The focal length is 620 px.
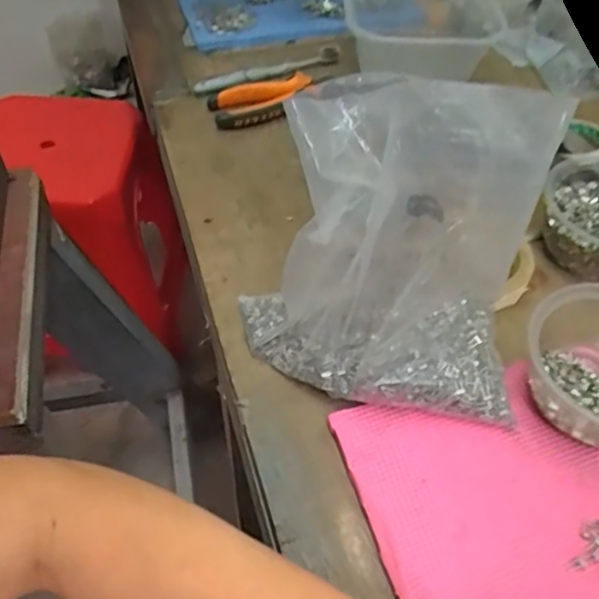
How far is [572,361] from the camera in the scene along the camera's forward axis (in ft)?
1.516

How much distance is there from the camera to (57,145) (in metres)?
1.003

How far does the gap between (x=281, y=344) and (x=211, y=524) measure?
16.7 centimetres

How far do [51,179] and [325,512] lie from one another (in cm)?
80.9

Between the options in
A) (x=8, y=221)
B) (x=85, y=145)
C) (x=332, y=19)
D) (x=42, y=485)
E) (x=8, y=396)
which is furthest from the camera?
(x=85, y=145)

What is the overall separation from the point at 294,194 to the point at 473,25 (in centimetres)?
34.5

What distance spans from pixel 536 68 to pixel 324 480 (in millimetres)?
579

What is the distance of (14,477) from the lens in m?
0.315

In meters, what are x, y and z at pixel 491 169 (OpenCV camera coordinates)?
(0.120, -0.082, 0.386)

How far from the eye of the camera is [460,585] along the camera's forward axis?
37.0 centimetres

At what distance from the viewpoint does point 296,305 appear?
44.8 centimetres

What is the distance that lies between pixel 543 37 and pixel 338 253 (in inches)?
19.53

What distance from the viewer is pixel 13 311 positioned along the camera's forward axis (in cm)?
54.3

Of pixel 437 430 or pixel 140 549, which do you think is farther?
pixel 437 430

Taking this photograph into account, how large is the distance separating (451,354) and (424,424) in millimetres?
52

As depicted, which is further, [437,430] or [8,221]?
[8,221]

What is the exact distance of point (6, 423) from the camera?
486 mm

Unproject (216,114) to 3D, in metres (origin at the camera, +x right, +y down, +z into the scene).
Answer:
(-0.087, -0.195, 0.651)

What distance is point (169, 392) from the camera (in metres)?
1.051

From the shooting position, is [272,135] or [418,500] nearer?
[418,500]

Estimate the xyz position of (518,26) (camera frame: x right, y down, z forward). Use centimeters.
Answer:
(27.6, -34.4, 78.0)

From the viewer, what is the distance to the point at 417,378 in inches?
16.54

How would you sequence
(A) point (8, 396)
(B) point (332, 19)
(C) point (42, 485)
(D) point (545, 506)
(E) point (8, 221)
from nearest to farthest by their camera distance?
(C) point (42, 485) < (D) point (545, 506) < (A) point (8, 396) < (E) point (8, 221) < (B) point (332, 19)
